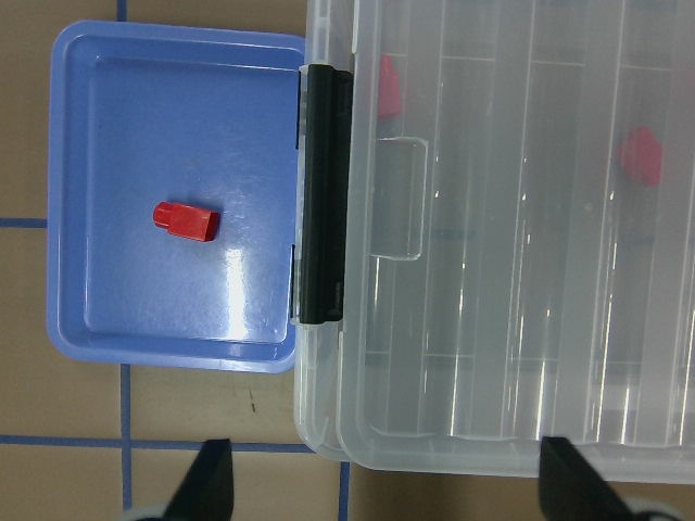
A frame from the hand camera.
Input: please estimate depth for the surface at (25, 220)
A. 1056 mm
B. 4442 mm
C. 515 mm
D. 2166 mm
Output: C. 515 mm
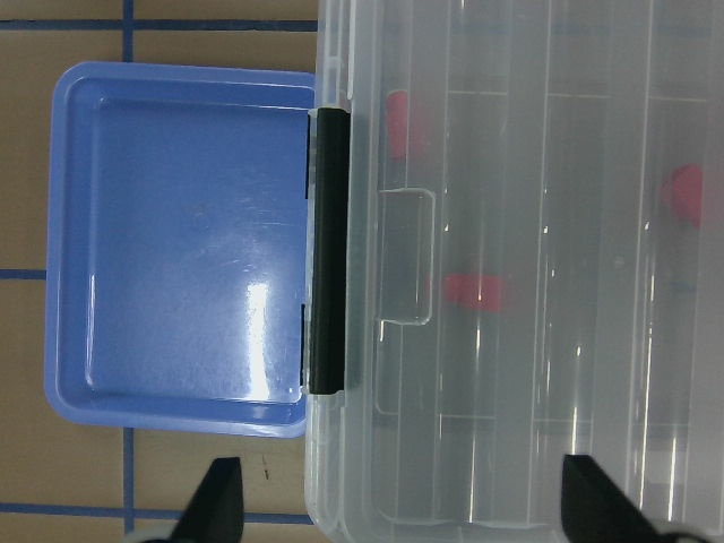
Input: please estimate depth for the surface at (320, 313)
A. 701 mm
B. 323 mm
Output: B. 323 mm
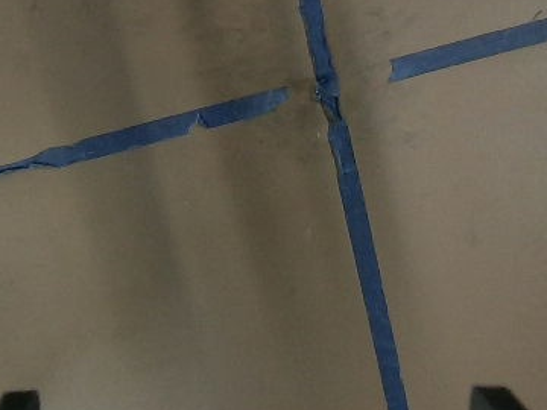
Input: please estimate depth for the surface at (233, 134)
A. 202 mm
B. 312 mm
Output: B. 312 mm
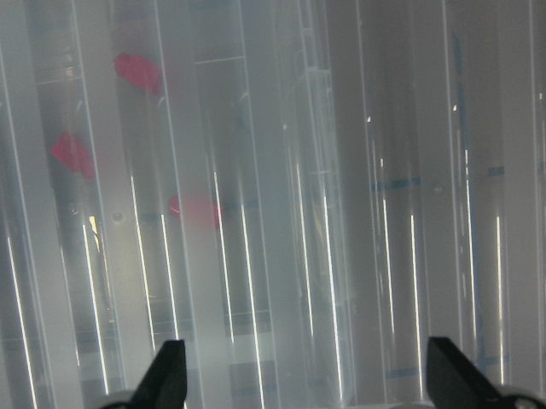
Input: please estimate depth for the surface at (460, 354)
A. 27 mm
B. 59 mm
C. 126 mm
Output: C. 126 mm
